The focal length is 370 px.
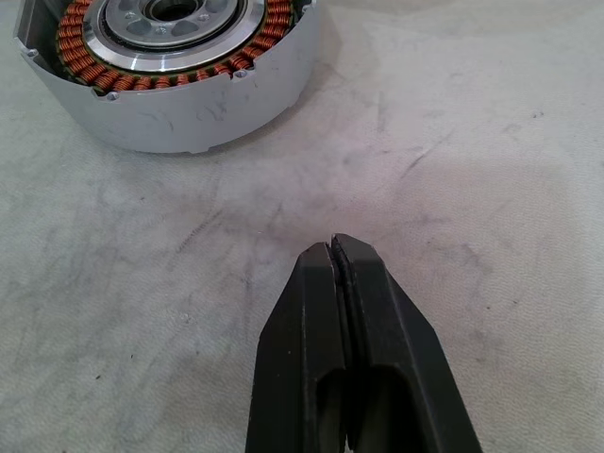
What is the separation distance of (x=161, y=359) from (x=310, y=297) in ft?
0.156

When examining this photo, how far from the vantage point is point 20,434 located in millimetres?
87

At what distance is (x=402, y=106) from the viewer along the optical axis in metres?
0.129

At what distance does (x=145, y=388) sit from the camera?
9.0 cm

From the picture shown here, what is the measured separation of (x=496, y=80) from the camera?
131 mm

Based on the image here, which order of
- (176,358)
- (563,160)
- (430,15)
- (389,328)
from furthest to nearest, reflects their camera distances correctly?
(430,15) > (563,160) > (176,358) > (389,328)

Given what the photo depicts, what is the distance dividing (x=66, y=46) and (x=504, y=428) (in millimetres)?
164

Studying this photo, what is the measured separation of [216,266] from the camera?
0.103 meters

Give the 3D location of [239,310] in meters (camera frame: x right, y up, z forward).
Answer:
(-0.015, -0.022, 0.097)

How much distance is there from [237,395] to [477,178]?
93mm

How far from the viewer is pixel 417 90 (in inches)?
5.19

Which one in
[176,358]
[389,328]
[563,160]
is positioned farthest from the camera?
[563,160]

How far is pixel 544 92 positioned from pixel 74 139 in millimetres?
164

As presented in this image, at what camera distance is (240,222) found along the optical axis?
109mm

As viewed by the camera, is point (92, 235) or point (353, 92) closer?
point (92, 235)

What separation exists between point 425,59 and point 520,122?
0.041 m

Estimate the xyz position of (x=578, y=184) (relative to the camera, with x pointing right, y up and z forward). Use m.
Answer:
(0.085, 0.013, 0.110)

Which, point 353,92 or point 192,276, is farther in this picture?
point 353,92

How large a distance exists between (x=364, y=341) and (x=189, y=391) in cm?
5.1

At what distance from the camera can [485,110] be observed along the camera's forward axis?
0.126 meters

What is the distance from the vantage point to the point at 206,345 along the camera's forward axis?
0.094 metres

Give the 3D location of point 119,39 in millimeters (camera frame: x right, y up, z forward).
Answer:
(-57, 60, 117)

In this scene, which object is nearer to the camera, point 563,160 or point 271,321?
point 271,321
